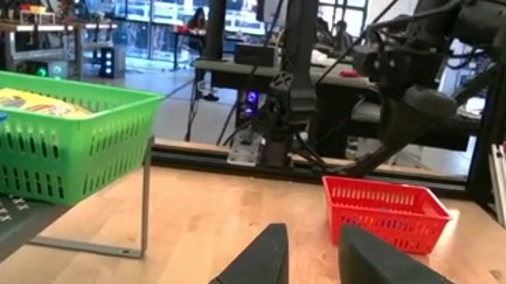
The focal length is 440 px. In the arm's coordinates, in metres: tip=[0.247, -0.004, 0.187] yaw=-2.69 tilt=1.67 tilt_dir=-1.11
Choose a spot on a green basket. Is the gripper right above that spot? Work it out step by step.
Green basket: at (59, 157)
Spot straight below the gripper: below the picture
Offset right in the picture ≈ -0.131 m
Offset up in the picture ≈ 0.140 m
Picture right, in the arm's axes = (cos(yaw), sin(yaw)) = (cos(-2.69), sin(-2.69)) = (-0.900, -0.436)
Picture up, in the arm's axes = (-sin(yaw), cos(yaw)) = (0.436, -0.900)
Move = offset right × picture right + offset up × picture up = -0.131 × (-0.900, -0.436) + 0.140 × (0.436, -0.900) = (0.179, -0.069) m
Target = tip + move = (0.247, -0.004) + (0.179, -0.069) = (0.426, -0.073) m
Length of the move = √(0.179² + (-0.069)²) = 0.192 m
Lined up (within 0.02 m)? 0.192 ≥ 0.02, so no
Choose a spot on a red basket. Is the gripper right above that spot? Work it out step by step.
Red basket: at (412, 216)
Spot straight below the gripper: below the picture
Offset right in the picture ≈ 0.165 m
Offset up in the picture ≈ 0.389 m
Picture right, in the arm's axes = (cos(yaw), sin(yaw)) = (cos(-2.69), sin(-2.69)) = (-0.900, -0.436)
Picture up, in the arm's axes = (-sin(yaw), cos(yaw)) = (0.436, -0.900)
Move = offset right × picture right + offset up × picture up = 0.165 × (-0.900, -0.436) + 0.389 × (0.436, -0.900) = (0.021, -0.422) m
Target = tip + move = (0.247, -0.004) + (0.021, -0.422) = (0.268, -0.426) m
Length of the move = √(0.021² + (-0.422)²) = 0.423 m
Lined up (within 0.02 m)? 0.423 ≥ 0.02, so no
